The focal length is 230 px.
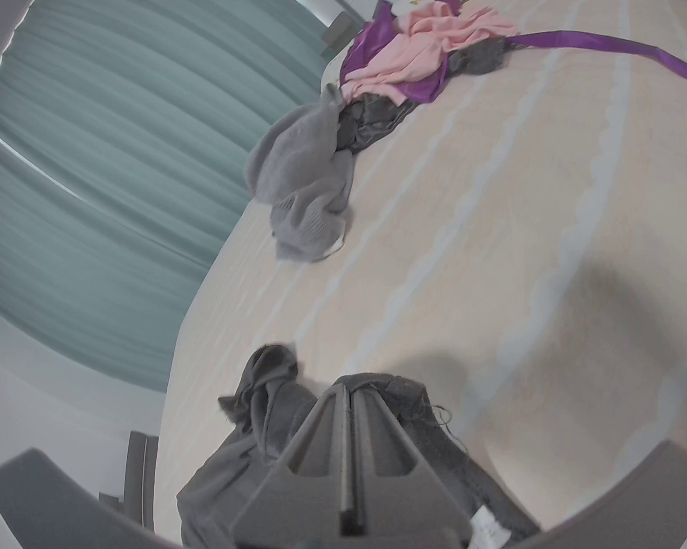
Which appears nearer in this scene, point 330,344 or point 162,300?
point 330,344

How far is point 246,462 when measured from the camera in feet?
0.569

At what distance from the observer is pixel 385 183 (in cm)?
23.6

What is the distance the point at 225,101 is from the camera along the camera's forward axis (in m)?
1.007

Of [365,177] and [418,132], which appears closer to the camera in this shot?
[418,132]

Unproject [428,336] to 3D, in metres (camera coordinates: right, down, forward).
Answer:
(0.051, 0.037, 0.130)

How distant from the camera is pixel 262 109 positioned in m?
1.110

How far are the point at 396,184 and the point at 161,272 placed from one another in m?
1.731

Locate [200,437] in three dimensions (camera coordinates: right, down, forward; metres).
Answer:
(-0.254, 0.291, 0.316)

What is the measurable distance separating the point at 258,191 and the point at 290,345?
20.5 cm

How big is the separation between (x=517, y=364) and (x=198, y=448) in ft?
1.598

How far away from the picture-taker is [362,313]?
0.178m

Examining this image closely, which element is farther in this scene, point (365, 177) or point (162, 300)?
point (162, 300)

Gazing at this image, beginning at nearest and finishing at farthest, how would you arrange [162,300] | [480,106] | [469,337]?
[469,337], [480,106], [162,300]

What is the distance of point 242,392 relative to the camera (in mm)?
185

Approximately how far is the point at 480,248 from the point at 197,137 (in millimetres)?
1509

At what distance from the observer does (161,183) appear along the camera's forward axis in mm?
1085

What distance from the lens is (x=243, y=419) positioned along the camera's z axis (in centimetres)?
19.1

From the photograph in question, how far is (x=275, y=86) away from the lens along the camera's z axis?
42.00 inches

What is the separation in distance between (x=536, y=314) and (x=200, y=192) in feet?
5.137

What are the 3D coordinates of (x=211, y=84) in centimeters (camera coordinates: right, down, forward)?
(-73.7, -105.0, 92.6)

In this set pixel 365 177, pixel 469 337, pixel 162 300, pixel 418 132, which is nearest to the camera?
pixel 469 337

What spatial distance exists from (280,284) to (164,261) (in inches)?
59.62
